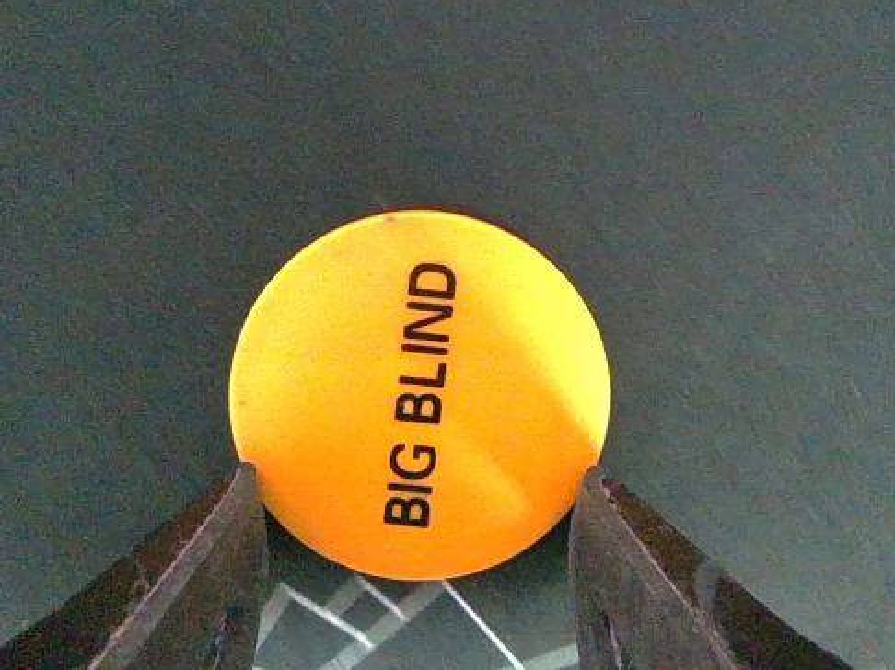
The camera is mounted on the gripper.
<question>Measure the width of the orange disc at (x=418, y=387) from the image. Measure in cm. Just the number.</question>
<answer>4.7</answer>
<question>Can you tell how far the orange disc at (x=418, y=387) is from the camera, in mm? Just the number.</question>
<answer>90</answer>
